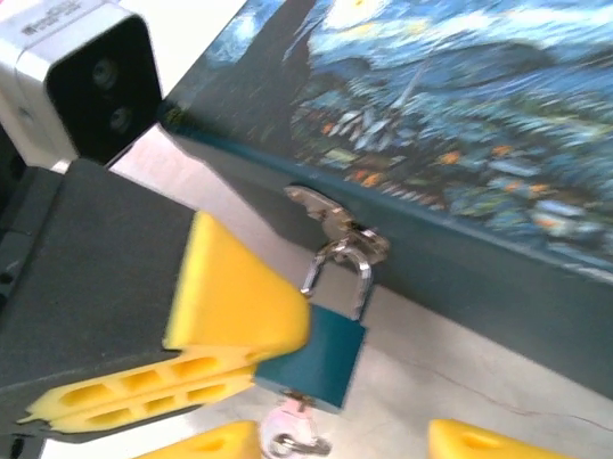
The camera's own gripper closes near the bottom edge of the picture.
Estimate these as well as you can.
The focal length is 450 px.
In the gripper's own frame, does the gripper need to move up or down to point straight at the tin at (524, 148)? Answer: up
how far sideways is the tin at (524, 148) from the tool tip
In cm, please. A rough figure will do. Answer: 3 cm right
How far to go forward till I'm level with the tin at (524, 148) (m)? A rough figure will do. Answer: 0.02 m
